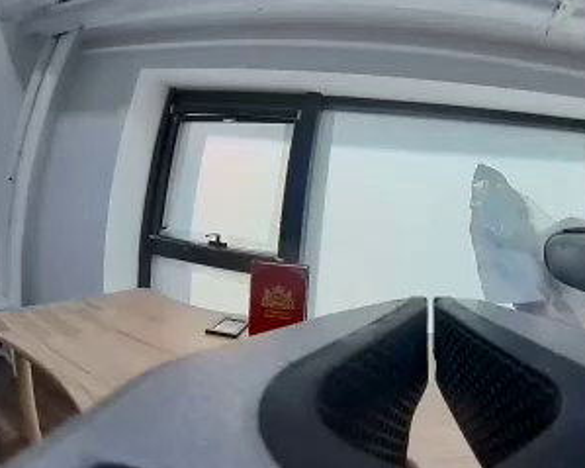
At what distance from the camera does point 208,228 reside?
70.91 inches

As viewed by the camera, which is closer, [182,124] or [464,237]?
[464,237]

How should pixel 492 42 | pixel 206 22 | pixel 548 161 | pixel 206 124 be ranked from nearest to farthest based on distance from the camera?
pixel 492 42
pixel 548 161
pixel 206 22
pixel 206 124

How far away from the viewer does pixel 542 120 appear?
1062 mm

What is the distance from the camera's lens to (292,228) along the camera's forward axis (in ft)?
4.986

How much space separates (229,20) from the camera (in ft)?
4.316

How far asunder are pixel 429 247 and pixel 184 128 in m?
1.587

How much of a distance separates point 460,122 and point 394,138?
37.3cm

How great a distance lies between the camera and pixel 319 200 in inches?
61.09

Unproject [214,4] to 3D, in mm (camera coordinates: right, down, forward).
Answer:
(-423, -928, 1112)

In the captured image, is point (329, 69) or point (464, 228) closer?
point (329, 69)

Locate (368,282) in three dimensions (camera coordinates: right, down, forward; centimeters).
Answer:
(36.2, 25.2, 148.2)

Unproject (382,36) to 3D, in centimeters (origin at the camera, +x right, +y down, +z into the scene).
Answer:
(34.0, -87.6, 109.1)

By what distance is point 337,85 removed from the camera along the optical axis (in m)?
1.297

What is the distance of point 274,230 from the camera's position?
1.655m

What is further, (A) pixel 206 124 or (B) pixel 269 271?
(A) pixel 206 124

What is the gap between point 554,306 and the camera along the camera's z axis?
0.113 meters

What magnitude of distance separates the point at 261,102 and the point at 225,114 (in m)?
0.222

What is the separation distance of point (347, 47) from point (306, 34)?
0.728 feet

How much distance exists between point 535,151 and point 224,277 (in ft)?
5.984

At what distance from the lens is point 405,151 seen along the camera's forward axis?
1382 mm

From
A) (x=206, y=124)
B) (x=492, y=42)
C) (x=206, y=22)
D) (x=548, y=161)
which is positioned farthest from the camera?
(x=206, y=124)

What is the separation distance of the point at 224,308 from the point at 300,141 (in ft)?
3.245
